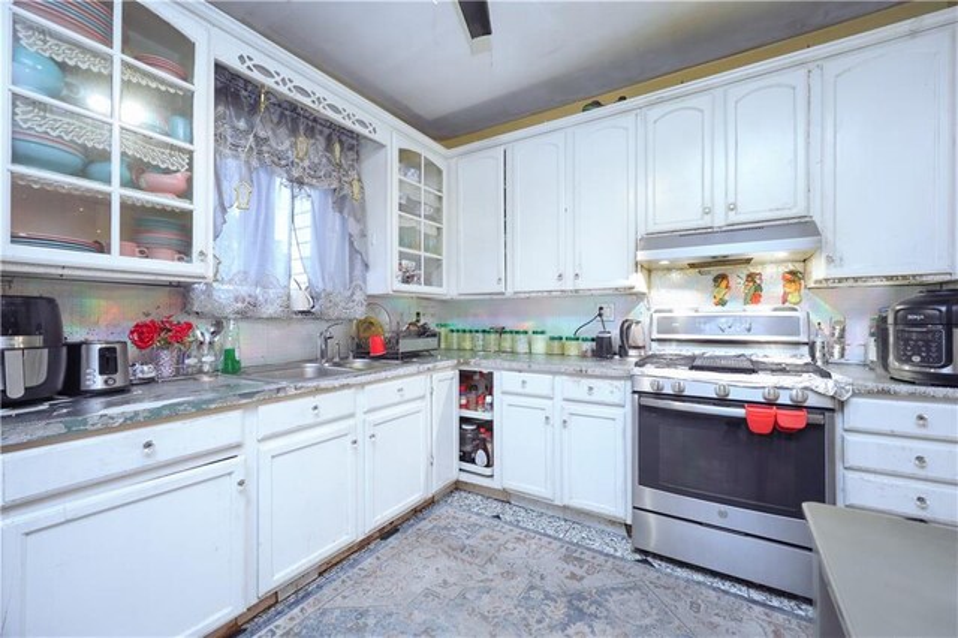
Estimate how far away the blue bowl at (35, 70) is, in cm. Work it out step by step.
Edge pixels: (12, 62), (64, 87)
Physical size ≈ 18.3 cm
Size in pixels = √((64 − 12)² + (87 − 62)²) = 58 px
Focal length ≈ 400 px
Distance from the camera = focal length × physical size ÷ size in pixels = 400 × 18.3 ÷ 58 = 126.2 cm
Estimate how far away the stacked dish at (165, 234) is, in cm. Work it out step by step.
Edge pixels: (133, 230), (191, 236)
Physical size ≈ 23.1 cm
Size in pixels = √((191 − 133)² + (236 − 230)²) = 58 px
Distance from the camera = focal length × physical size ÷ size in pixels = 400 × 23.1 ÷ 58 = 159.3 cm
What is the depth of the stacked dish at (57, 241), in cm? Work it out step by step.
Edge pixels: (10, 237), (104, 248)
Physical size ≈ 31.1 cm
Size in pixels = √((104 − 10)² + (248 − 237)²) = 95 px
Distance from the camera = focal length × physical size ÷ size in pixels = 400 × 31.1 ÷ 95 = 130.9 cm
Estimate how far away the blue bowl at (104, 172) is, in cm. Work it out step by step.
Edge pixels: (84, 170), (133, 178)
Physical size ≈ 17.3 cm
Size in pixels = √((133 − 84)² + (178 − 170)²) = 50 px
Distance from the camera = focal length × physical size ÷ size in pixels = 400 × 17.3 ÷ 50 = 138.4 cm
